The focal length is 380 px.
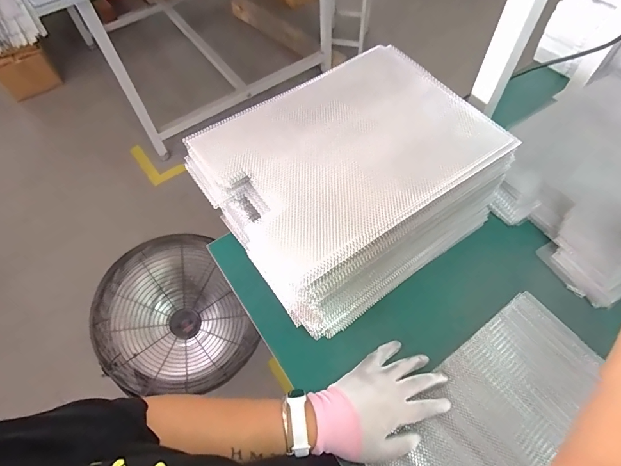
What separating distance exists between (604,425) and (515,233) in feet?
1.36

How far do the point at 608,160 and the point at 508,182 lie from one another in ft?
0.53

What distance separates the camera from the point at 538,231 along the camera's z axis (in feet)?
2.00

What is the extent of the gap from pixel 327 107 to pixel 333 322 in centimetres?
29.9

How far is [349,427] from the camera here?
0.44 m

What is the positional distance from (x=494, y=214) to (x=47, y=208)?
207.0cm

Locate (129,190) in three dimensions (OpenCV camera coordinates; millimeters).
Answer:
(-968, -228, 2019)

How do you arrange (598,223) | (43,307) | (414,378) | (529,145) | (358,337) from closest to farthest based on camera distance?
(414,378) → (598,223) → (529,145) → (358,337) → (43,307)

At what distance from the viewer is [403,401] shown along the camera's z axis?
45.6cm

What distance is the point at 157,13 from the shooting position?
2.17 metres

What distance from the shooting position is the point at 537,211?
59.9cm

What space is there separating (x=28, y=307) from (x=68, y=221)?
1.478 feet

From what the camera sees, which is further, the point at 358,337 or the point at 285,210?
the point at 358,337

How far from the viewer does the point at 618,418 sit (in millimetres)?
265

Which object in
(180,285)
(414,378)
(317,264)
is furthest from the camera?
(180,285)

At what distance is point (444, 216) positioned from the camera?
0.51 m

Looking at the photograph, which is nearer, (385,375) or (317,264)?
(317,264)

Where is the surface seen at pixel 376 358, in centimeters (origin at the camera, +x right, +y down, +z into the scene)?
(8.7, 16.5, 49.8)

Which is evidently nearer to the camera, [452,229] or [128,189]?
[452,229]

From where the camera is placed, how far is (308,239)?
408 mm

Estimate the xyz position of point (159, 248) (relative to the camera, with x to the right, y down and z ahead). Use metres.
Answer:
(-0.408, 0.042, 1.015)

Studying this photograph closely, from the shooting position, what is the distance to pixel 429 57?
231.1 centimetres

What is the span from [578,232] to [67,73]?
2238 mm
